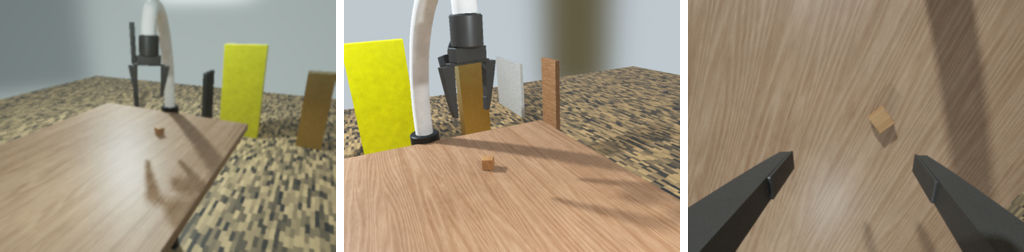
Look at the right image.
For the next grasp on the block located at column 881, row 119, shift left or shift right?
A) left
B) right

B

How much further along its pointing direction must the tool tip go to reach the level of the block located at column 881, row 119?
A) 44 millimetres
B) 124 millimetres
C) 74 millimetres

B

